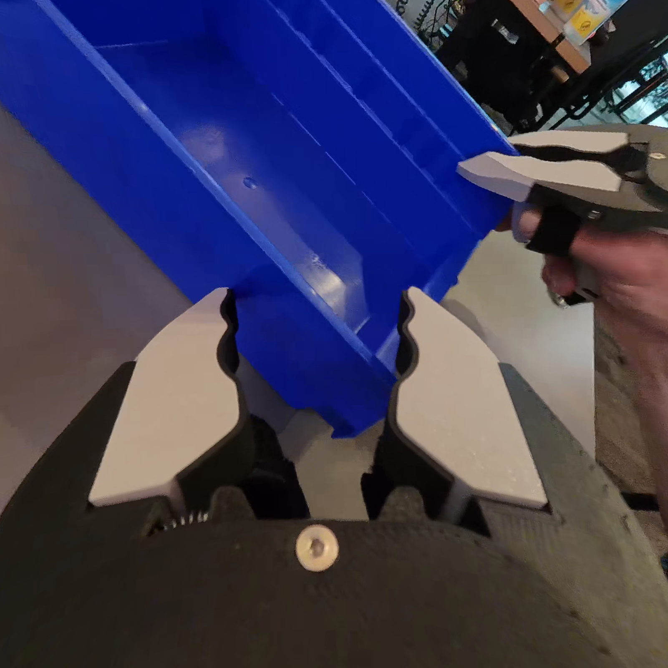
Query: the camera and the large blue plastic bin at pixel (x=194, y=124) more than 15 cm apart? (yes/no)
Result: yes
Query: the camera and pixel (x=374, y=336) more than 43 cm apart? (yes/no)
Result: no
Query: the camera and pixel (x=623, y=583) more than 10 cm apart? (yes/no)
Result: no
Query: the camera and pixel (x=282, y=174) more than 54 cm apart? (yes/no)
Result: no
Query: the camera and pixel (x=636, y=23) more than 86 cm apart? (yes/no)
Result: yes
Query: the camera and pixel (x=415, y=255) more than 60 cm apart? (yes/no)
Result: no
